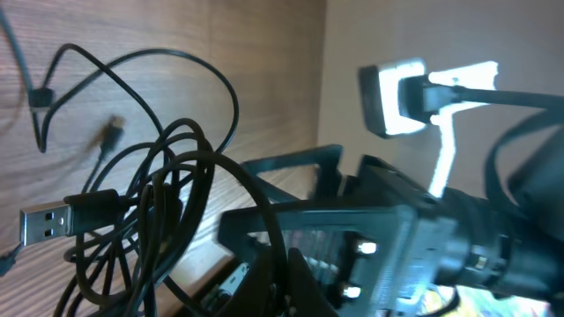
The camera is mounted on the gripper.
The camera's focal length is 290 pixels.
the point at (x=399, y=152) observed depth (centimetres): 77
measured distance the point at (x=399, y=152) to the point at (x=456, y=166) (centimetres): 14
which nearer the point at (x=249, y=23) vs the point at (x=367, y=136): point at (x=249, y=23)
